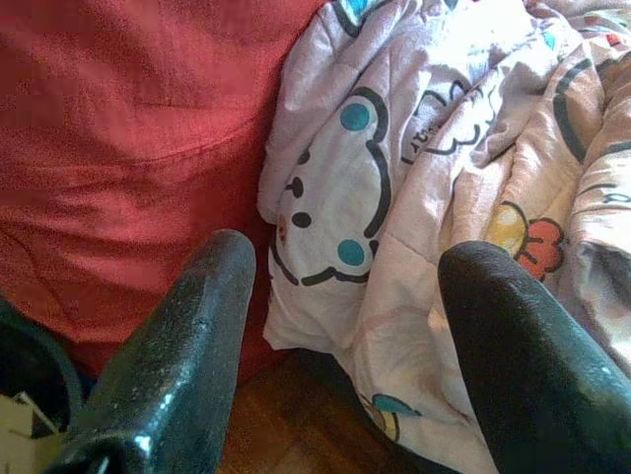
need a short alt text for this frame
Robot gripper fingers in front of a crumpled cartoon-print cloth beside red fabric.
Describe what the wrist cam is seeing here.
Two dark gripper fingers reach in from the bottom of the frame toward a rumpled, pale printed cloth with cartoon drawings on it. A plain red fabric fills the upper left, and a bit of brown floor shows at the bottom. There's also a dark curved object partly in view at the lower left edge.
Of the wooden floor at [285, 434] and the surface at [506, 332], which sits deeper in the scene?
wooden floor at [285, 434]
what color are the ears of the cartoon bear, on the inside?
The insides of the bear's ears are teal blue.
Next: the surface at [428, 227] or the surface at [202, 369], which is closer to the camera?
surface at [202, 369]
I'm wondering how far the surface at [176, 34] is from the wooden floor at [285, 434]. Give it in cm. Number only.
58.6
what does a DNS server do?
Translates domain names into IP addresses
